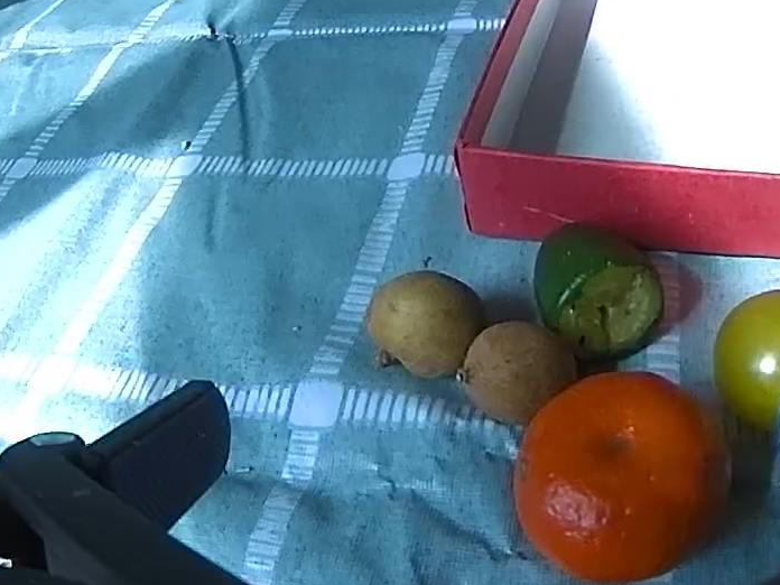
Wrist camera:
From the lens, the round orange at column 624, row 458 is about 0.153 m away.
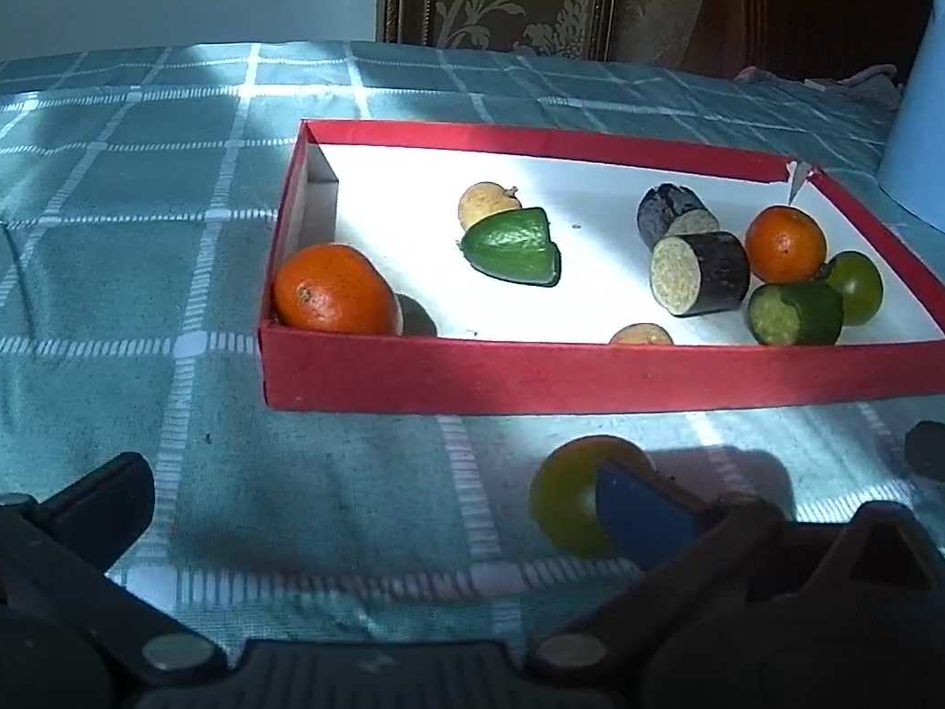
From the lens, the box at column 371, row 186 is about 0.354 m away.
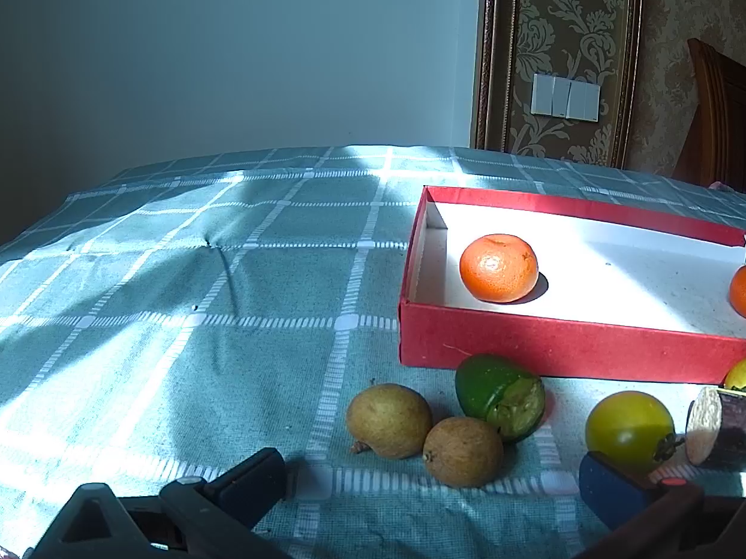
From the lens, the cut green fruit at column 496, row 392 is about 0.161 m away.
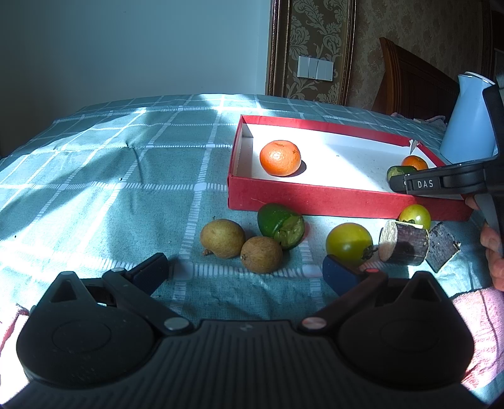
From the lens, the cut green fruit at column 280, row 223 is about 0.161 m away.
